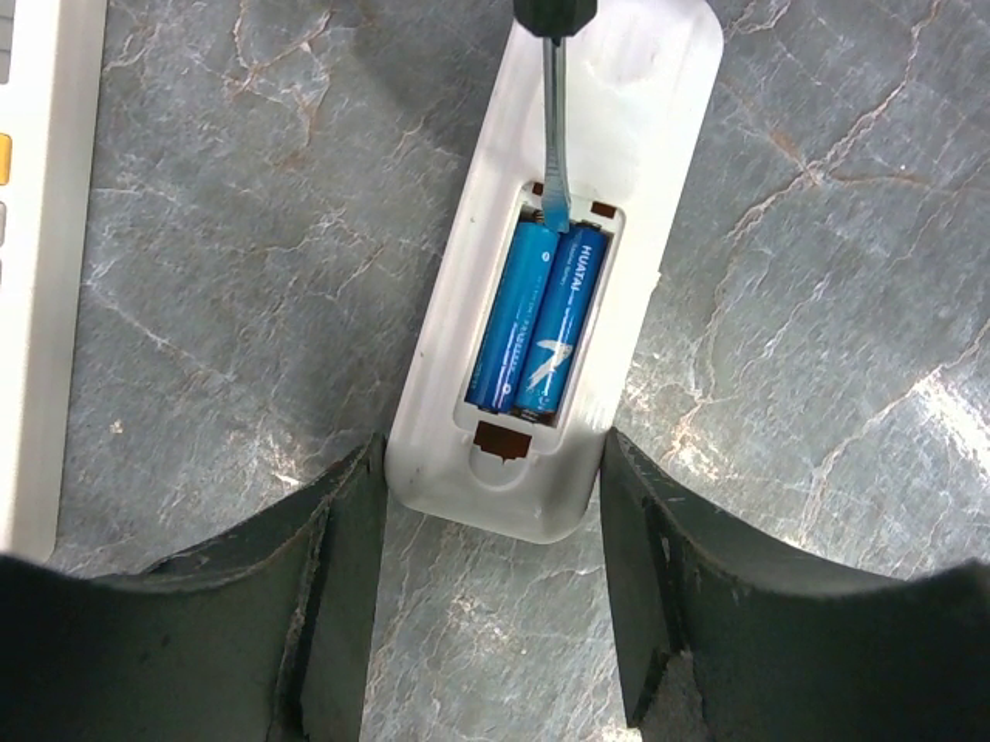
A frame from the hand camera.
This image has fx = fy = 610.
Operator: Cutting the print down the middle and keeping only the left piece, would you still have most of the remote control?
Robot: No
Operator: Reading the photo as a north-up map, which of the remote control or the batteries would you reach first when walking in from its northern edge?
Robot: The remote control
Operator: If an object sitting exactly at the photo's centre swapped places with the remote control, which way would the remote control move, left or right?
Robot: Left
